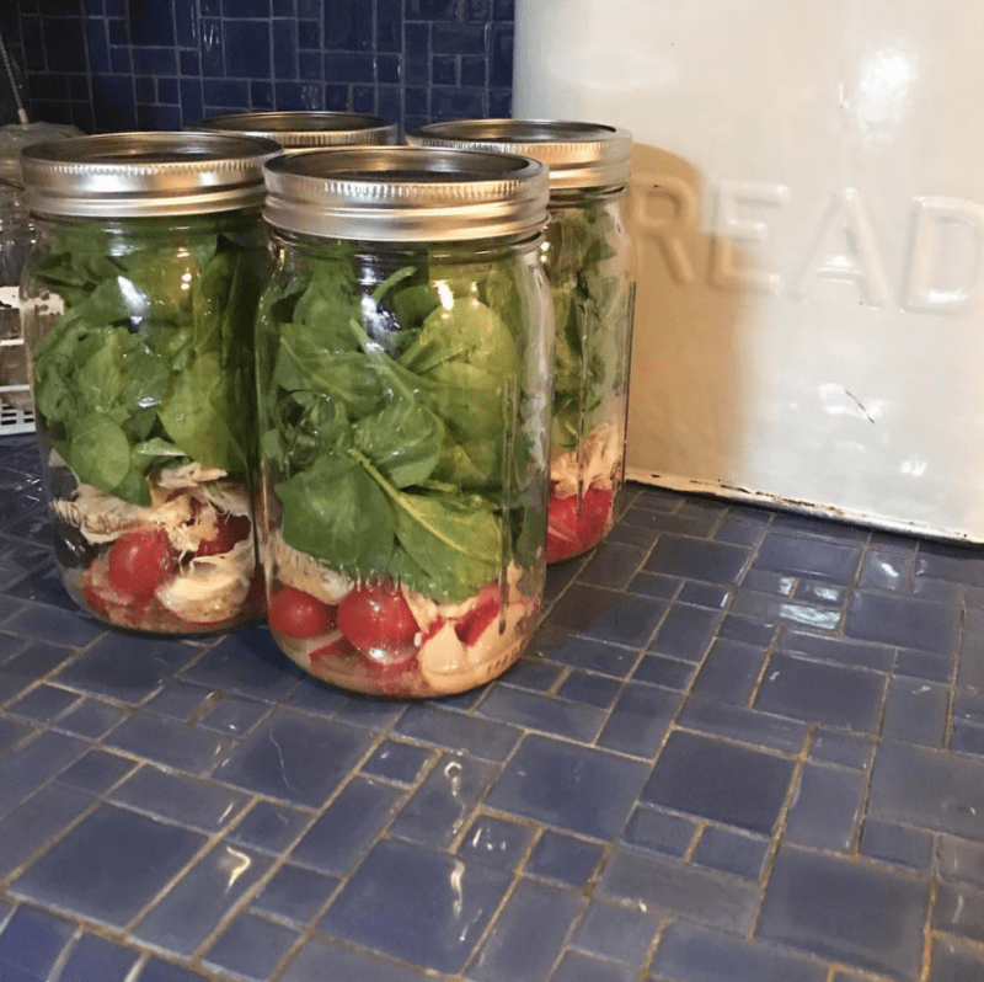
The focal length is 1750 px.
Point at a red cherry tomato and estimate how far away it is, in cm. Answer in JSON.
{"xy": [376, 618], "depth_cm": 57.6}
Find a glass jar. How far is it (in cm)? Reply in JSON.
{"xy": [405, 416], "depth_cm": 55.2}
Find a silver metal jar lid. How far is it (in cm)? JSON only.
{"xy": [406, 193], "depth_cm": 52.7}
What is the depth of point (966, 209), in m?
0.663
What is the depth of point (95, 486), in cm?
60.7
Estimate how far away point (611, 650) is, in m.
0.622
